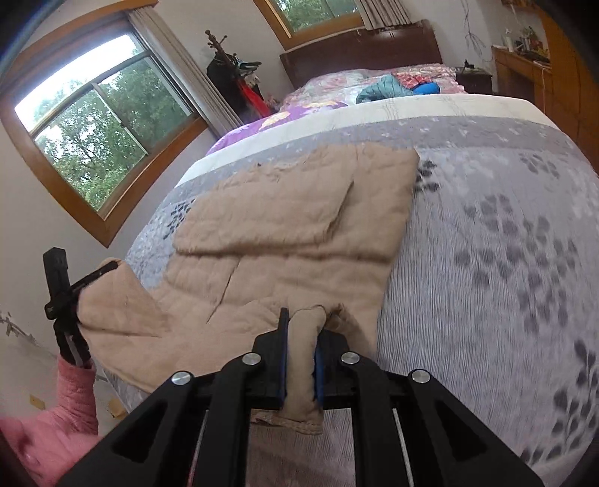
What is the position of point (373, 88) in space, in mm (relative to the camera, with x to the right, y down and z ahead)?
(450, -1009, 1063)

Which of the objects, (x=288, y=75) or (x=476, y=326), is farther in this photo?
(x=288, y=75)

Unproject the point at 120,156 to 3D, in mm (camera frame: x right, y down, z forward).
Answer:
(-1376, -757, 1241)

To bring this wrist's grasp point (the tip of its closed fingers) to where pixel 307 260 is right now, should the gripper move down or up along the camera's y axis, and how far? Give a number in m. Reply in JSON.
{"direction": "up", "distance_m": 0.030}

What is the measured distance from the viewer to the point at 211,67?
63.44 inches

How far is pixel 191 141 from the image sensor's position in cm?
170.6

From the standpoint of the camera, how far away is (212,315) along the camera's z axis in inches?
12.07

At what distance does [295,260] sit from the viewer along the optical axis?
0.302m

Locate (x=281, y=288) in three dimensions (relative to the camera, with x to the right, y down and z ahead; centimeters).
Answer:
(-2.2, 4.2, 28.4)

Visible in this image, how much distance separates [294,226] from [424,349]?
0.778ft

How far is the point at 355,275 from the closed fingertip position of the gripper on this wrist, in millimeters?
135

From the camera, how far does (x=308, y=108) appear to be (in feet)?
3.276

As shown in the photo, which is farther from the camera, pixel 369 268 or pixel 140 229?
pixel 140 229

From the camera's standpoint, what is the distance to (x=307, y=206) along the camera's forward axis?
350 mm

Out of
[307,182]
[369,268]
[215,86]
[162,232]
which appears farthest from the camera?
[215,86]

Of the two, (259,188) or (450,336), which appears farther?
(259,188)

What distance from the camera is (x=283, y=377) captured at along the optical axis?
7.3cm

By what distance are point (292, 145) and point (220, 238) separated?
1.089 feet

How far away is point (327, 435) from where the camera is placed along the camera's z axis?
161mm

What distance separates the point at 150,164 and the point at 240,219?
5.219ft

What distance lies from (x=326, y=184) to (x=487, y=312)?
30.2cm

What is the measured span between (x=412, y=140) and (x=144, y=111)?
2100 millimetres

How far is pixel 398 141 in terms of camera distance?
385mm

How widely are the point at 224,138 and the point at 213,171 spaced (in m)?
0.654

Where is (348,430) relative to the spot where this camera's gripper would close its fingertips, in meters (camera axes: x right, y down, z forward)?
(0.042, 0.118, 0.025)

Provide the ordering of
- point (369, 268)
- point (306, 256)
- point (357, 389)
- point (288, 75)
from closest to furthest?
point (357, 389), point (369, 268), point (306, 256), point (288, 75)

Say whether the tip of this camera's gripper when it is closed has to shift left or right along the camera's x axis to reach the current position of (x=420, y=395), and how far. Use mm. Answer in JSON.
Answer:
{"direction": "right", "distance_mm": 37}
